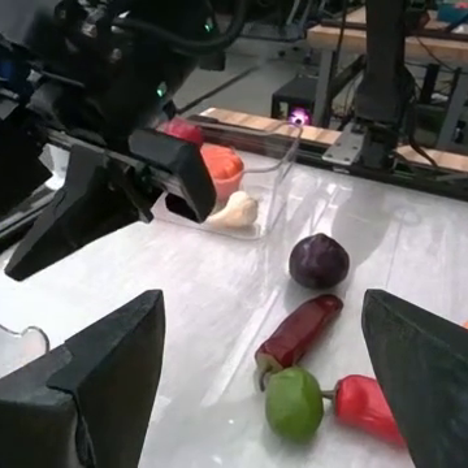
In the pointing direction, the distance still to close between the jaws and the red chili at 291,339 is 224 millimetres.
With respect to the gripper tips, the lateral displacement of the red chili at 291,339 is 48 millimetres right.
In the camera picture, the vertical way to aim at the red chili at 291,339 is down.
